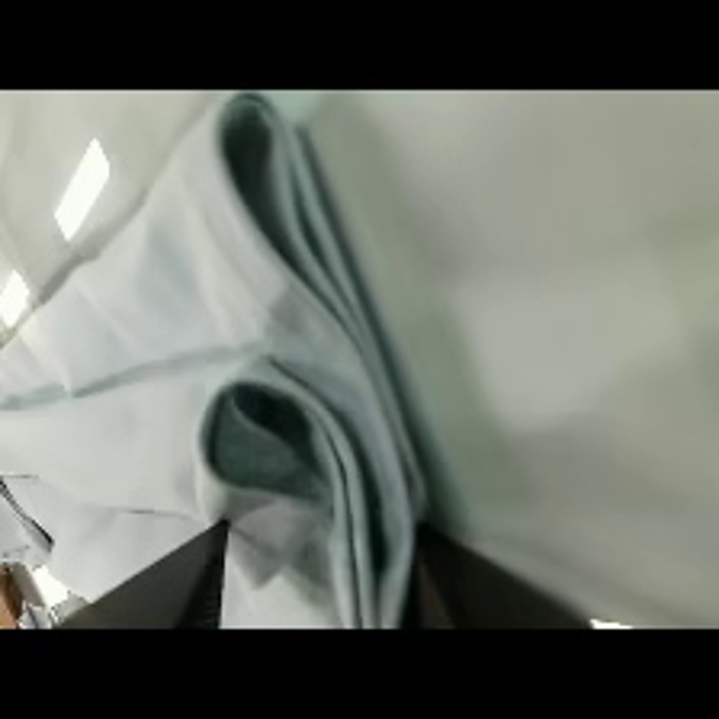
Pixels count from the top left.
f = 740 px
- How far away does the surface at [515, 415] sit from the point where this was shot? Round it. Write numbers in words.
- fifteen centimetres
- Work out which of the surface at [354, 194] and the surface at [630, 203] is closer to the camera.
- the surface at [630, 203]
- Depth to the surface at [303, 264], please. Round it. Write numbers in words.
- seventeen centimetres
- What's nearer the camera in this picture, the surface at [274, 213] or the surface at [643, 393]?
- the surface at [643, 393]
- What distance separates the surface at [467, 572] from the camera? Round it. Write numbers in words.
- sixteen centimetres
